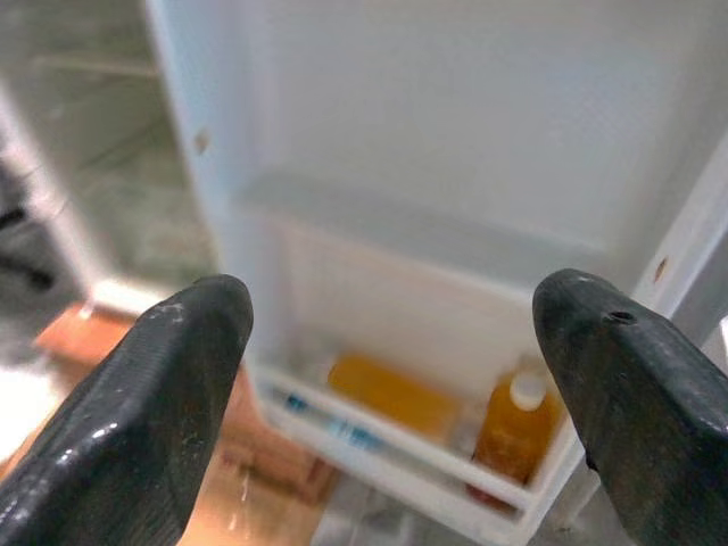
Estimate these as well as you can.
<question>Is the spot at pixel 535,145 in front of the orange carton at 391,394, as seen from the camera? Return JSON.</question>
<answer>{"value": true}</answer>
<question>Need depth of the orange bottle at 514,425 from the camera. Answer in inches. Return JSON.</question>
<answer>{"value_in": 17.3}</answer>
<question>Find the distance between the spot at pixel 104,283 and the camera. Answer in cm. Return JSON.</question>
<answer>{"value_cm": 85.7}</answer>
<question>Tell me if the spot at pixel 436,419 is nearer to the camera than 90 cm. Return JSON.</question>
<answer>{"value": true}</answer>
